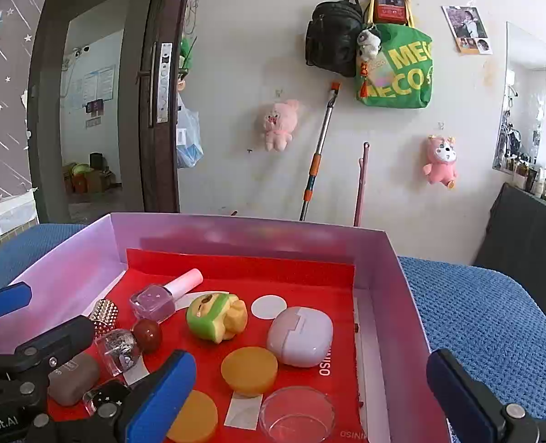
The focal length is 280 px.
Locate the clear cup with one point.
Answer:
[298, 427]

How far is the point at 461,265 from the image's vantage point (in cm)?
32.6

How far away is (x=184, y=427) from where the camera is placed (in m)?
0.118

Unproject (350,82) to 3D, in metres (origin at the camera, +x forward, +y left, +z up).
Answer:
(1.118, -0.321, 0.642)

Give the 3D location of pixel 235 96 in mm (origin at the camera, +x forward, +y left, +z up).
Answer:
(1258, 194, 608)

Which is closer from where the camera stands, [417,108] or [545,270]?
[545,270]

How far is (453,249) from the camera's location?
4.143 feet

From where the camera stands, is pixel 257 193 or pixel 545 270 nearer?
pixel 545 270

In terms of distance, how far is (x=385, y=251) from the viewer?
0.223 metres

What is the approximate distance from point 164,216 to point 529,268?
4.211 ft

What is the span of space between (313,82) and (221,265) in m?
1.135

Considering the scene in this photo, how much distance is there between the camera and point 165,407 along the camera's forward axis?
7.5 centimetres

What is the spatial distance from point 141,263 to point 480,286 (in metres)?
0.413

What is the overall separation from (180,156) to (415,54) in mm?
982

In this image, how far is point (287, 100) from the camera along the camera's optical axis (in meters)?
1.204

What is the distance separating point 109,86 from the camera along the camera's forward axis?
3376 millimetres

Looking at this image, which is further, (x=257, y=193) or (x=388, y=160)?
(x=257, y=193)

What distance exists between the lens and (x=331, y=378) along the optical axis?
0.167m
